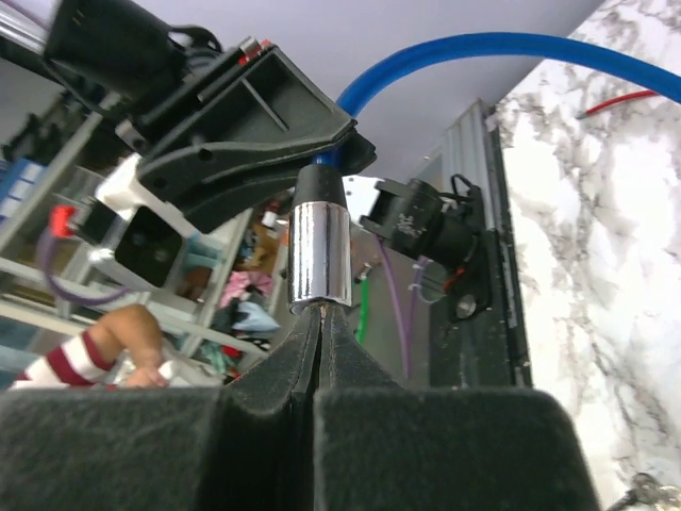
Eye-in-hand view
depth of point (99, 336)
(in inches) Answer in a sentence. The estimated depth of point (99, 336) from the camera is 40.0in.
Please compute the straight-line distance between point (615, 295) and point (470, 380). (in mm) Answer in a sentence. The actual distance between point (615, 295) and point (470, 380) is close to 176mm.
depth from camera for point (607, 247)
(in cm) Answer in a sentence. The distance between the lens and point (607, 247) is 37.7cm.
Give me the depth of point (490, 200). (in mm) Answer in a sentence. Point (490, 200) has a depth from the camera of 561mm.
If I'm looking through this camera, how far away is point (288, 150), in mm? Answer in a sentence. Point (288, 150) appears at a camera distance of 186mm.
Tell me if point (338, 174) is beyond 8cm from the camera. Yes.
